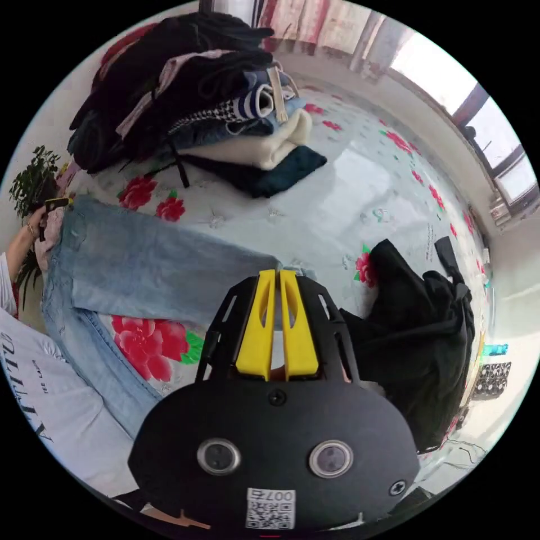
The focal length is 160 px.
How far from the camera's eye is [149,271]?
27.5 cm

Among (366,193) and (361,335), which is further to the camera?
(366,193)

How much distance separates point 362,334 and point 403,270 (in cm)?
15.2

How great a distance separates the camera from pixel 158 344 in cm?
25.2

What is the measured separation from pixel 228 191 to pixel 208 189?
0.051 m

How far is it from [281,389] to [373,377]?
30.5 centimetres

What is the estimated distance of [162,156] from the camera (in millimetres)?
317

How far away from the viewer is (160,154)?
30.2 cm

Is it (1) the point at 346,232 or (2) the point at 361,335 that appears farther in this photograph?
(1) the point at 346,232

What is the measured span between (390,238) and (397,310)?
21.7 centimetres

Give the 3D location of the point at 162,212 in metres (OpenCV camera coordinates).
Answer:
(-0.257, -0.152, 0.308)

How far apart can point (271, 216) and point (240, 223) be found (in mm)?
67

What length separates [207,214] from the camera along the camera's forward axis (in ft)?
1.033

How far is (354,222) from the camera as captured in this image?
341mm

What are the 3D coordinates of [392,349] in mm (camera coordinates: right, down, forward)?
(226, 133, 217)

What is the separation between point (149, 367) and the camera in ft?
0.784

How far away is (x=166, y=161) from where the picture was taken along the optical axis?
335 mm

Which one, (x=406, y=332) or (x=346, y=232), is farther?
(x=346, y=232)

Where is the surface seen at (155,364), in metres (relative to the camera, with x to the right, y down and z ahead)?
(-0.233, 0.181, 0.242)

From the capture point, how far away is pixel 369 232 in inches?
13.41

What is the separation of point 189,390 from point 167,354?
0.289 m

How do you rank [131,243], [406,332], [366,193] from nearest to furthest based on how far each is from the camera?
1. [406,332]
2. [131,243]
3. [366,193]

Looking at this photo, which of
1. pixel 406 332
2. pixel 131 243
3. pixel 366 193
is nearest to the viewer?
pixel 406 332
